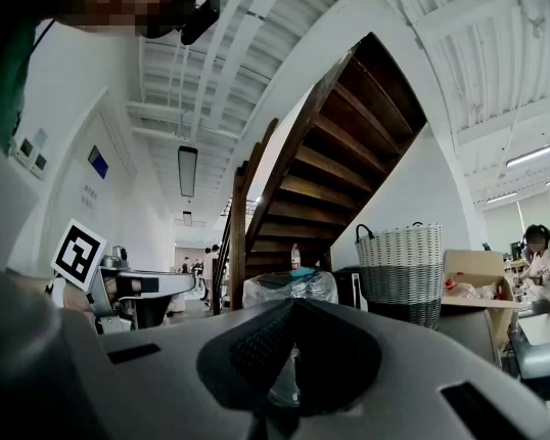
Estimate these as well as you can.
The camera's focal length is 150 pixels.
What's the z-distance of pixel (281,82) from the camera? Around 918 mm
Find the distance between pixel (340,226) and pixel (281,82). Around 1783 mm
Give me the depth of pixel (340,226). Around 2007 mm
